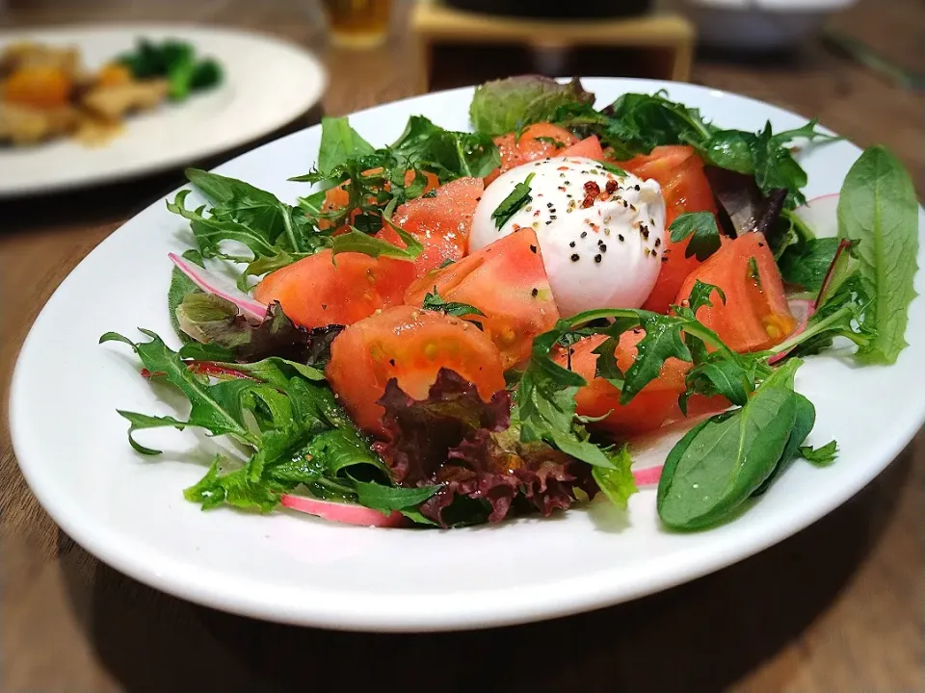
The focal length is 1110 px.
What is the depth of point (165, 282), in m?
0.37
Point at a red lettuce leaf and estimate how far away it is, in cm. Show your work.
Position in the image: (473, 455)
Edge pixels: (384, 415), (591, 496)
Size in the image = √((591 − 384)² + (496 − 415)²) = 222 px
Real size ≈ 6.2 cm
Depth = focal length × real size ÷ size in the image = 1110 × 6.2 ÷ 222 = 31.0 cm
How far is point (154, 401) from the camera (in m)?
0.33
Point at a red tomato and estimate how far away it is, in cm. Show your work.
Position in the image: (408, 360)
Edge pixels: (327, 372), (494, 346)
Size in the image = √((494 − 327)² + (372 − 346)²) = 169 px
Real size ≈ 5.0 cm
Depth = focal length × real size ÷ size in the image = 1110 × 5.0 ÷ 169 = 32.8 cm
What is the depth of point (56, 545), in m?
0.33
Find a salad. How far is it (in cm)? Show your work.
Position in the image: (528, 313)
Edge pixels: (106, 336), (915, 261)
Size in the image = √((915 − 106)² + (336 − 261)²) = 812 px
Real size ≈ 26.2 cm
Depth = focal length × real size ÷ size in the image = 1110 × 26.2 ÷ 812 = 35.8 cm
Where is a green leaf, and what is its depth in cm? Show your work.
Position in the image: (883, 244)
Edge pixels: (875, 146), (890, 362)
Size in the image = √((890 − 875)² + (362 − 146)²) = 217 px
Real size ≈ 7.2 cm
Depth = focal length × real size ÷ size in the image = 1110 × 7.2 ÷ 217 = 36.8 cm
